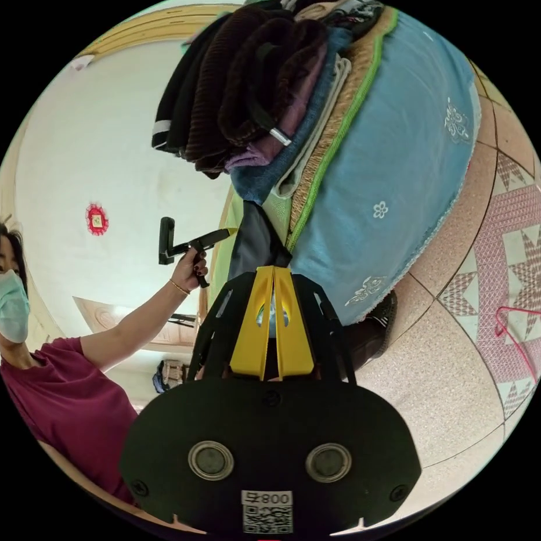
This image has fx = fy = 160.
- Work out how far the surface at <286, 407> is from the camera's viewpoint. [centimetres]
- roughly 4.1 centimetres
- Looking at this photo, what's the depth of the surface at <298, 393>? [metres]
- roughly 0.045 metres
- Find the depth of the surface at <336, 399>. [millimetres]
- roughly 43 millimetres
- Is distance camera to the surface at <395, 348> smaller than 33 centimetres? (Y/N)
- N
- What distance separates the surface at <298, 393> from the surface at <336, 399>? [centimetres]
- roughly 1.4 centimetres
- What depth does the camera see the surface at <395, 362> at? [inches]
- roughly 27.5 inches
